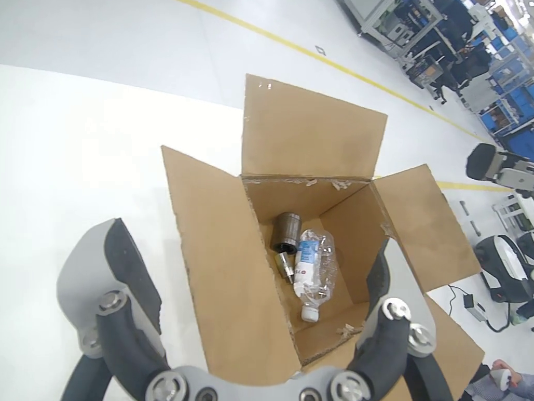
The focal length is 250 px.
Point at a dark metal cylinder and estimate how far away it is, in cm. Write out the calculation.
Location: (287, 229)
Edge pixels: (282, 252), (290, 212)
Size in pixels = √((290 - 282)² + (252 - 212)²) = 41 px
True size ≈ 8.1 cm
Distance = focal length · true size / size in pixels = 250 · 8.1 / 41 = 49.4 cm
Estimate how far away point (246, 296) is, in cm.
22.9
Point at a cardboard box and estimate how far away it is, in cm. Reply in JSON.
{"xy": [310, 147], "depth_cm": 36.5}
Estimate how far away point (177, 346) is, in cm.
35.0
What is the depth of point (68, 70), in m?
1.086
